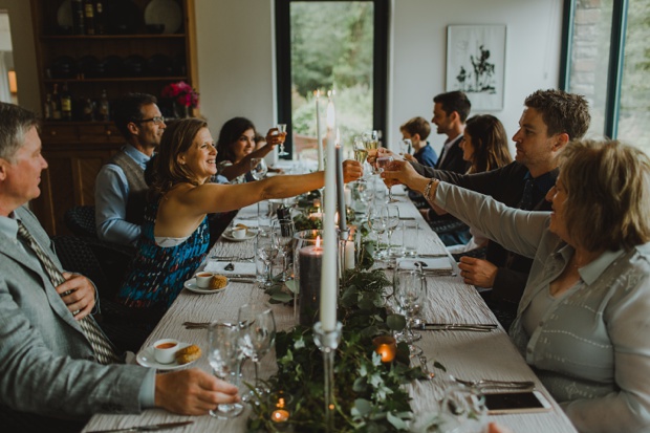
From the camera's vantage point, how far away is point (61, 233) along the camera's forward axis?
18.8ft

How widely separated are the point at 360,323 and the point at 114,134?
4.66 m

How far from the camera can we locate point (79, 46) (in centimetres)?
577

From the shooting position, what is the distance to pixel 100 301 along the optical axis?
2072mm

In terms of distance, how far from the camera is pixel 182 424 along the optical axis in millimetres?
1094

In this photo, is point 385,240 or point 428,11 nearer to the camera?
point 385,240

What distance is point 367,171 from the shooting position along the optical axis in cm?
407

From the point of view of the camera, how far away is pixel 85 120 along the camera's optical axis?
18.2ft

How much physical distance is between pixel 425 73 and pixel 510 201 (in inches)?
140

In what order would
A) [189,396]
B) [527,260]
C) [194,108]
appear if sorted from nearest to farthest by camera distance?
[189,396], [527,260], [194,108]

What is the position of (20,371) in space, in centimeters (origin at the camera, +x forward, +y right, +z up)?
(117, -60, -31)

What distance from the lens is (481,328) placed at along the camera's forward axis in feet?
5.09

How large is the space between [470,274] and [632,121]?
10.1ft

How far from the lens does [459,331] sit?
153 cm

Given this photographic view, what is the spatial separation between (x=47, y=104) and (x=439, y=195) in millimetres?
4539

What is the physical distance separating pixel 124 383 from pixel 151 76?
5.01 metres

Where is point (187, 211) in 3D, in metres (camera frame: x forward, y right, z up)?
(2.29, -0.53, 0.02)

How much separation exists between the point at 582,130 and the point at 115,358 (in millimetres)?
1961

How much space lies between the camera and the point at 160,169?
2367 mm

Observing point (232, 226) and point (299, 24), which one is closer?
point (232, 226)

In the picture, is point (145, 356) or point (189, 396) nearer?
point (189, 396)

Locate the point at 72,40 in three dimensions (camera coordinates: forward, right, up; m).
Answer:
(5.74, -2.44, 1.71)

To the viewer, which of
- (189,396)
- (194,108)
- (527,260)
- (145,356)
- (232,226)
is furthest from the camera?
(194,108)
